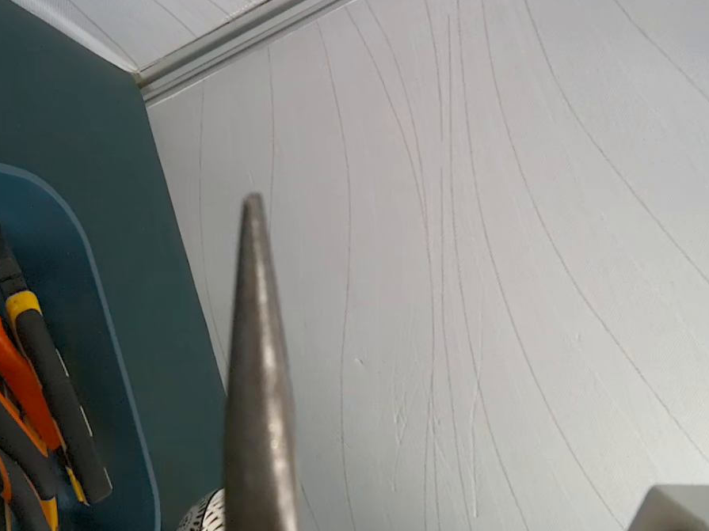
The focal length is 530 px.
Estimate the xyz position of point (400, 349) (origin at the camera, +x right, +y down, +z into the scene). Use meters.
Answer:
(0.046, 0.088, 0.609)

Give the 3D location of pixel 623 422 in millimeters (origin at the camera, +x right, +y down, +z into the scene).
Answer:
(259, 147, 570)

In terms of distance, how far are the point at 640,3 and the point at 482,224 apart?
0.244 meters

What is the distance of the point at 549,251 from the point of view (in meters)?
0.586

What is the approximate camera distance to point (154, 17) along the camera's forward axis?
565 millimetres

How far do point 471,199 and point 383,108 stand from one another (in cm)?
13.8

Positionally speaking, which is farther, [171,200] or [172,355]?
[171,200]

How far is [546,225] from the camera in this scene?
23.11 inches

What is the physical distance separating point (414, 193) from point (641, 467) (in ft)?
1.113

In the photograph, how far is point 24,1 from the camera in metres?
0.456

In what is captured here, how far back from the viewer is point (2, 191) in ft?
0.938

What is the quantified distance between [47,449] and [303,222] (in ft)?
1.305

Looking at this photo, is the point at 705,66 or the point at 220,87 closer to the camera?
the point at 705,66

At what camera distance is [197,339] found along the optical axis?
574 millimetres

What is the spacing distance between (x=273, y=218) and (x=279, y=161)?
6.3 centimetres

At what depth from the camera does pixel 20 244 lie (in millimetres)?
318

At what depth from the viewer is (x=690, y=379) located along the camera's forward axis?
1.844 feet

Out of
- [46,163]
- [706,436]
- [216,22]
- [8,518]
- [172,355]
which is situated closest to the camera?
[8,518]

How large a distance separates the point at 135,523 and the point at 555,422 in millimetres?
433

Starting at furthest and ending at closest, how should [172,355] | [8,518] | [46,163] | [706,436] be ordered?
[706,436], [172,355], [46,163], [8,518]

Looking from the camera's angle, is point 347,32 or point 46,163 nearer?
point 46,163

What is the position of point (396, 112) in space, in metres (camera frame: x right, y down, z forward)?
(0.041, -0.159, 0.616)

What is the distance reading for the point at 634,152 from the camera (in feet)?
1.893
